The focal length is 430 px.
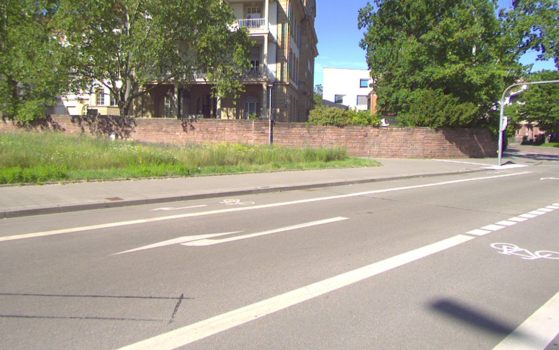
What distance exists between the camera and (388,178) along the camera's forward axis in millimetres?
17571

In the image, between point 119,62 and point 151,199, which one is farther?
point 119,62

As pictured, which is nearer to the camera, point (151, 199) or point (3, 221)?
point (3, 221)

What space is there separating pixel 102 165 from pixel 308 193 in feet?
22.4

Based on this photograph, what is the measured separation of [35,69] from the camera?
2579cm

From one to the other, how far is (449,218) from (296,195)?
404 cm

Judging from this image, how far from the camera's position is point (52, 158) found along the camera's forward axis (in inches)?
502

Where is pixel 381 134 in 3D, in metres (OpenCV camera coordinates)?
(7.23, -2.85, 31.68)

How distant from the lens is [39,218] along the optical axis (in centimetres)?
752

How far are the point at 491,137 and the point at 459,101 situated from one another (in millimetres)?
7286

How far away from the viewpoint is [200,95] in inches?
1710

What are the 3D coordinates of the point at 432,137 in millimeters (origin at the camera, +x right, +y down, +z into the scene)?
(11305, -2733, 33510)

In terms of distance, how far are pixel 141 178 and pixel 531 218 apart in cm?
975

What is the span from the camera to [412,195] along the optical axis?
12.4m

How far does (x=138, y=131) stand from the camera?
102ft

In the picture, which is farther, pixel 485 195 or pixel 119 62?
pixel 119 62

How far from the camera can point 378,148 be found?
1246 inches

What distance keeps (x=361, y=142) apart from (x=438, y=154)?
6.78 m

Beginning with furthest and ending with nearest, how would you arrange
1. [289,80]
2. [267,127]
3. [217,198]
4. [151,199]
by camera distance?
[289,80]
[267,127]
[217,198]
[151,199]

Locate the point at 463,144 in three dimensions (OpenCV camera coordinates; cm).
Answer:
(1438, -238, 3562)

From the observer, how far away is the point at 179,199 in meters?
10.3

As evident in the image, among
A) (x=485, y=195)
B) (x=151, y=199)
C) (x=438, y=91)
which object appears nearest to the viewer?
(x=151, y=199)

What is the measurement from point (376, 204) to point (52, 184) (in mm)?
8217
